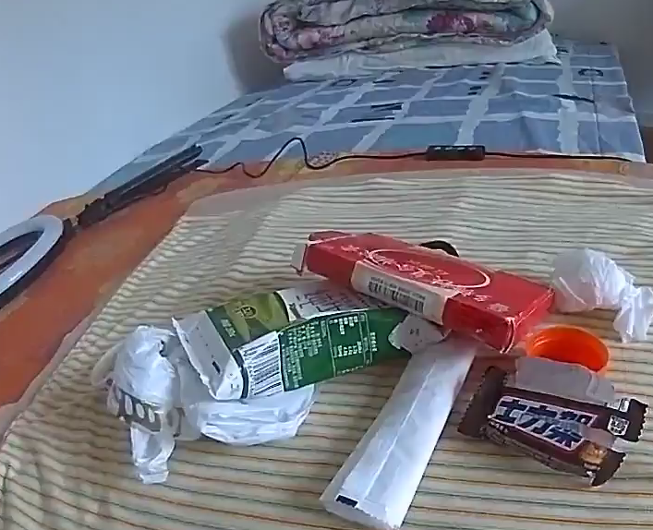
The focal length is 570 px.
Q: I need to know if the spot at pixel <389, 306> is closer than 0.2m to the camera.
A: Nope.
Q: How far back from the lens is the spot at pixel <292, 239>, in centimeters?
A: The spot at pixel <292, 239> sits about 49.8cm away.
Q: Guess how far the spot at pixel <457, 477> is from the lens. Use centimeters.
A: About 24.9cm from the camera.
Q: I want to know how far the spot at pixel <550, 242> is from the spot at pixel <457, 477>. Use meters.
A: Just about 0.230m.
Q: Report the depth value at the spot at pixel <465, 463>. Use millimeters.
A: Roughly 256mm.
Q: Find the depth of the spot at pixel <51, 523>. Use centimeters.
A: It's roughly 28.4cm from the lens.
